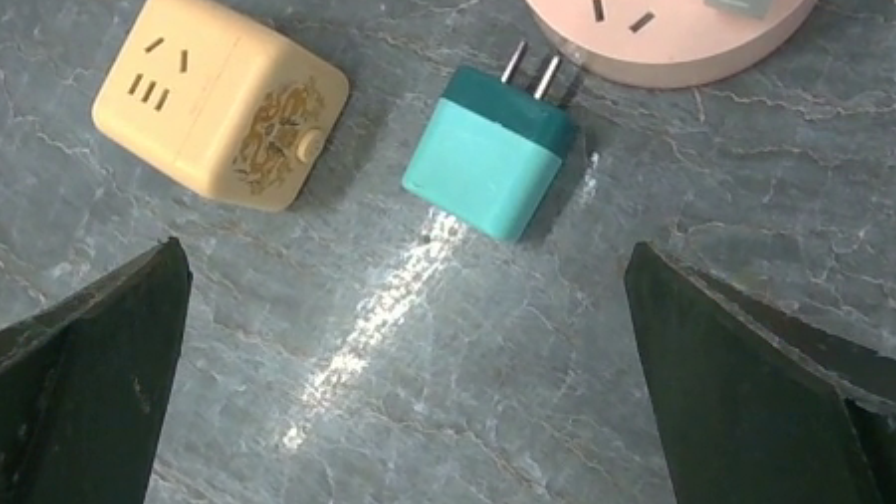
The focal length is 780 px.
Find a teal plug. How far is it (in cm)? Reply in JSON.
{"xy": [494, 142], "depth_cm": 24.2}
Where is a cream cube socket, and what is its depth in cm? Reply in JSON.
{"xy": [212, 96], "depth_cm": 24.3}
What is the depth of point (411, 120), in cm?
28.1
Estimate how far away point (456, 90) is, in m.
0.249
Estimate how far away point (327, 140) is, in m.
0.292
